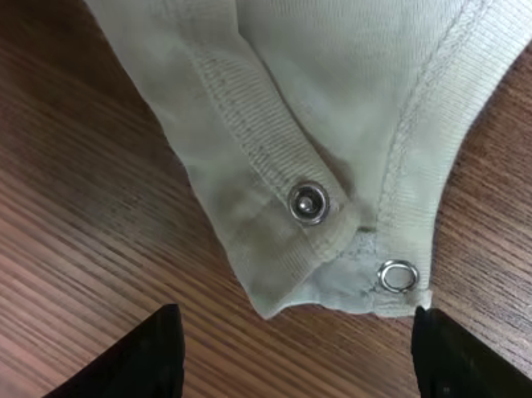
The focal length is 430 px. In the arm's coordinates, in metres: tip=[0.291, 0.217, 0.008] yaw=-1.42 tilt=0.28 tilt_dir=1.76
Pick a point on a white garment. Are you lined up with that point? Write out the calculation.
White garment: pixel (316, 46)
Going straight down, the gripper lands at: (319, 295)
Error right in the picture: about -0.003 m
Error up in the picture: about 0.058 m
Picture right, in the arm's axes = (cos(yaw), sin(yaw)) = (cos(-1.42), sin(-1.42)) = (0.150, -0.989)
Picture up, in the arm's axes = (-sin(yaw), cos(yaw)) = (0.989, 0.150)
Move = error right * picture right + error up * picture up = -0.003 * (0.150, -0.989) + 0.058 * (0.989, 0.150) = (0.057, 0.012) m
New position = tip + move = (0.291, 0.217) + (0.057, 0.012) = (0.348, 0.229) m
Length of the move = sqrt(0.057^2 + 0.012^2) = 0.058 m
Lined up (within 0.02 m)? 0.058 >= 0.02, so no
